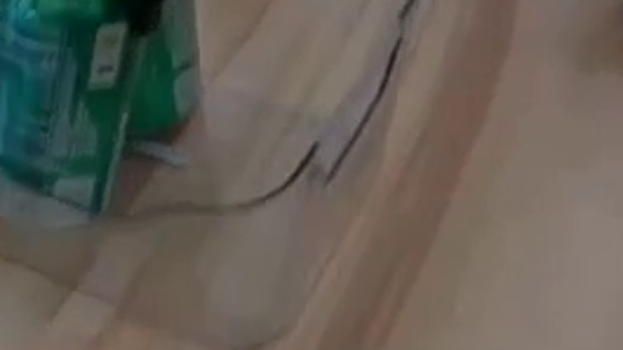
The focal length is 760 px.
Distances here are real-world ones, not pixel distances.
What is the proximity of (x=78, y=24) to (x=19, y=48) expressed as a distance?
2.4 cm

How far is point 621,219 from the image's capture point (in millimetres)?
366

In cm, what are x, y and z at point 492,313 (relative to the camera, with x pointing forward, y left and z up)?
(33.2, -7.5, -5.9)

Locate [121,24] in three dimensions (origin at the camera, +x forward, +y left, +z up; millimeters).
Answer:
(282, 71, 55)

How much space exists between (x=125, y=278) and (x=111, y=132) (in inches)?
2.86

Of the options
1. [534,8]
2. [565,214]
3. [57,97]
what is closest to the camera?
[57,97]

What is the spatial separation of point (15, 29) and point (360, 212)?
17.8 centimetres

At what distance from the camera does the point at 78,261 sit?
0.348m

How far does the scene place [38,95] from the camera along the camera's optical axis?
28.5 centimetres

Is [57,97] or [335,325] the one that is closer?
[57,97]

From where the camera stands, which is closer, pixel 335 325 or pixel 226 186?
pixel 335 325

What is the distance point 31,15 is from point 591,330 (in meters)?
0.253

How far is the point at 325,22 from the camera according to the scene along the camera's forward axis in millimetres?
471

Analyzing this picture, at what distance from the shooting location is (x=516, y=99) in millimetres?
421

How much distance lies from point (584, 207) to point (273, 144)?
0.494 feet

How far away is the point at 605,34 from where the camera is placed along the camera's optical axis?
0.456 meters

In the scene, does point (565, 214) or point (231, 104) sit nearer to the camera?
point (565, 214)

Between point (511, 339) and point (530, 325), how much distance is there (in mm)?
11

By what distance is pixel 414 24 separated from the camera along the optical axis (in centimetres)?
46.8

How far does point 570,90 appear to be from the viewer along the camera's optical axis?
1.396 feet

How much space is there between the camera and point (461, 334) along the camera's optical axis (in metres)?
0.325

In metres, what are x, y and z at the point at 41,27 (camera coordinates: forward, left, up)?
(0.272, 0.098, 0.054)

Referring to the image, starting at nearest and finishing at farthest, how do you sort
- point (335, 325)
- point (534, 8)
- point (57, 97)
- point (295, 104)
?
point (57, 97), point (335, 325), point (295, 104), point (534, 8)
